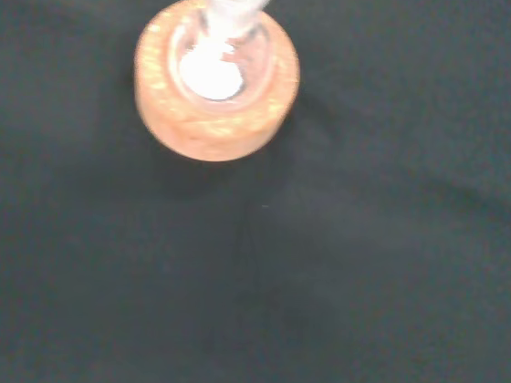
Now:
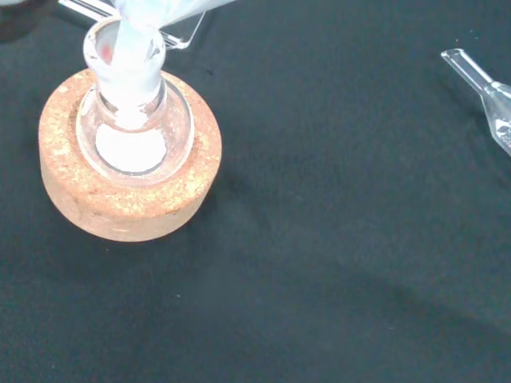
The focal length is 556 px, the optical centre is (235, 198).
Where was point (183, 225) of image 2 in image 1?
[266, 144]
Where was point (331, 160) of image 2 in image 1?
[398, 71]
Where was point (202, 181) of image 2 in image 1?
[280, 102]
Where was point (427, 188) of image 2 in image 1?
[493, 91]
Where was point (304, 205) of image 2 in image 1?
[374, 117]
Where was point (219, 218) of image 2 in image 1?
[296, 135]
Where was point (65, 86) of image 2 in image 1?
[155, 24]
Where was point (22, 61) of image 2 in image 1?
[107, 1]
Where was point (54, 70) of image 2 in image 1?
[136, 8]
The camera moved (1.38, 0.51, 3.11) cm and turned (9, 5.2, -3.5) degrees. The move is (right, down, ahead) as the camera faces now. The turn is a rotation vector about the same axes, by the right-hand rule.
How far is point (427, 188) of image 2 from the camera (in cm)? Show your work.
Same point in image 1: (493, 91)
Lens distortion: small
Corrected for the turn = (493, 91) rotated by (-9, -5.2, 3.5) degrees = (434, 195)
Shift in x = 434 − 427 = 7 px, too small to triangulate
Estimated depth ≈ 31.9 cm
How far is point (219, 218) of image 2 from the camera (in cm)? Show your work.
Same point in image 1: (296, 135)
Lens distortion: small
Corrected for the turn = (296, 135) rotated by (-9, -5.2, 3.5) degrees = (246, 225)
Shift in x = 246 − 219 = 27 px
Pixels from centre = 246 − 235 = 11 px
Depth = (focal length × move right − pixels from centre × move ahead) / shift = (556 × 1.38 − 11 × 3.11) / 27 = (767.28 − 34.21) / 27 = 733.07 / 27 = 27.2 cm
